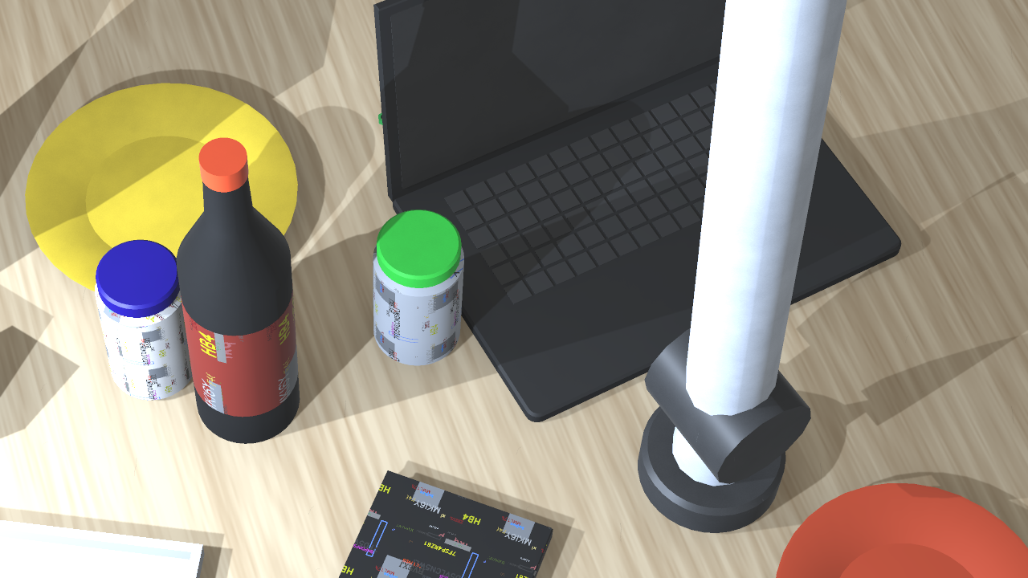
The distance between the lens and the plate at (145, 172) is 1.71 m.
In this image, the depth of the jar at (418, 287) is roughly 1.54 m.
Comparing the bottle at (238, 306) with pixel (519, 69), the object at greater depth is pixel (519, 69).
